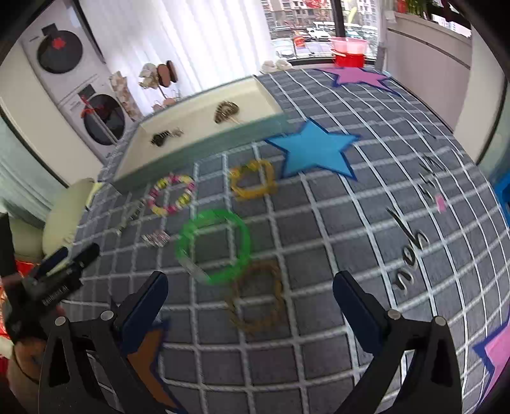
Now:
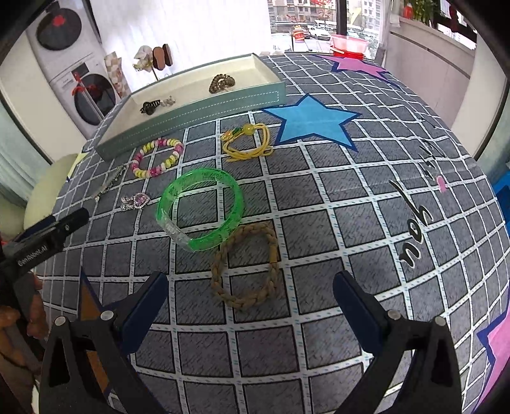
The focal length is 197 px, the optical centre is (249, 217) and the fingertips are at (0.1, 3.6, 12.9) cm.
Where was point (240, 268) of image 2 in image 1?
[251, 299]
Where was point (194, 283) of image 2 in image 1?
[213, 312]
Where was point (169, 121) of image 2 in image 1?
[179, 157]
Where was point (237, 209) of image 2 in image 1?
[246, 249]
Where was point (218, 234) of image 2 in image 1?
[231, 271]
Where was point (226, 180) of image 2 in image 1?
[235, 221]
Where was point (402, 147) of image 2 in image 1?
[402, 168]
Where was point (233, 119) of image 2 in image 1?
[240, 154]
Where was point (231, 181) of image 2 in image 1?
[240, 222]
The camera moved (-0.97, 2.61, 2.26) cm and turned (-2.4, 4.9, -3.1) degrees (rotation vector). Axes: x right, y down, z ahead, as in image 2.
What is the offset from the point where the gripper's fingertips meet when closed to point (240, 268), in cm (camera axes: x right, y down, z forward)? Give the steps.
Match in image 1: (251, 299)
Lens distortion: too large to triangulate
Depth ≈ 13.5 cm
Right of the camera = (x - centre x) × depth / focal length = (240 - 249) × 13.5 / 197 = -0.6 cm
Down from the camera = (y - centre y) × depth / focal length = (268 - 217) × 13.5 / 197 = 3.5 cm
Offset = (right, down, depth) - fingertips = (-0.6, 3.5, 13.5) - (0.1, 3.6, 12.9) = (-0.7, -0.1, 0.6) cm
Between the fingers? maybe
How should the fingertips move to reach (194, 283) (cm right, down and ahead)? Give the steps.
Match in image 1: (213, 312)
Lens distortion: too large to triangulate
Depth ≈ 13.3 cm
Right of the camera ≈ -4.0 cm
Down from the camera ≈ 4.8 cm
Offset = (right, down, depth) - fingertips = (-4.0, 4.8, 13.3) - (0.1, 3.6, 12.9) = (-4.1, 1.2, 0.4) cm
Between the fingers? maybe
